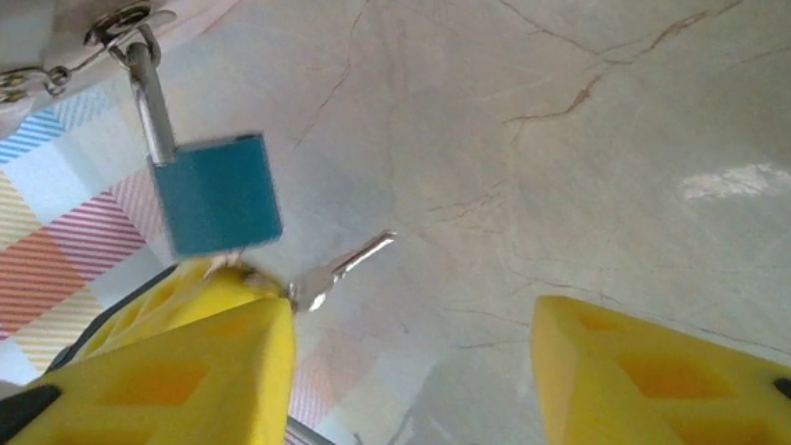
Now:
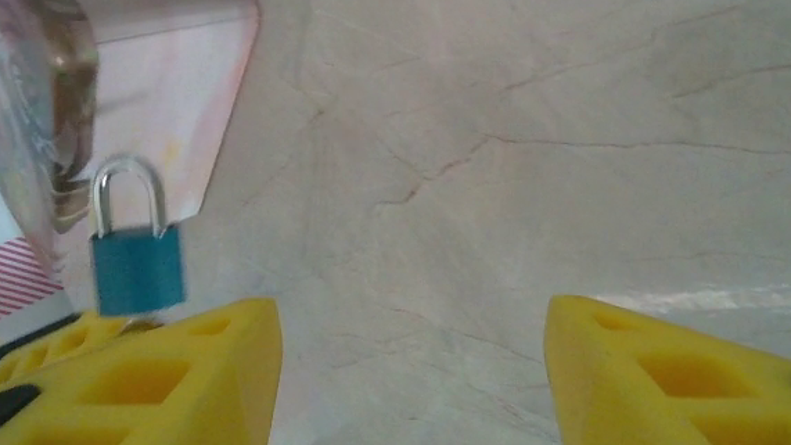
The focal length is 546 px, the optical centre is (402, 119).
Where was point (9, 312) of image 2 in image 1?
[101, 272]
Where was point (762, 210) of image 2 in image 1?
out of view
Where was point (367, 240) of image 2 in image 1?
[496, 182]
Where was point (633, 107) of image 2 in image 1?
out of view
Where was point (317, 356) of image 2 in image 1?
[432, 332]
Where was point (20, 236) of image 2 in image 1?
[93, 196]
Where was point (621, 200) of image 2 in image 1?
out of view
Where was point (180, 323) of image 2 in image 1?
on the gripper
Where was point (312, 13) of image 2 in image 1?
out of view
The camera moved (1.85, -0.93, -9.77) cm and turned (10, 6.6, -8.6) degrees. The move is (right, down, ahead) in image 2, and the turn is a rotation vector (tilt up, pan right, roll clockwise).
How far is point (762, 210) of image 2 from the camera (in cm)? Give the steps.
In image 1: out of view, so can't triangulate
Depth ≈ 12.9 cm
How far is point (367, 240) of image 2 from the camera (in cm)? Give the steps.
In image 1: (496, 182)
Lens distortion: small
With the camera's turn undone = (496, 182) rotated by (-10, -6.6, 8.6) degrees = (417, 289)
Disparity in x = 417 - 367 = 50 px
Pixels from centre = 417 - 402 = 15 px
Depth = (focal length * move right - pixels from centre * move ahead) / disparity = (546 * 1.85 - 15 * (-9.77)) / 50 = (1010.1 - (-146.55)) / 50 = 1156.65 / 50 = 23.1 cm
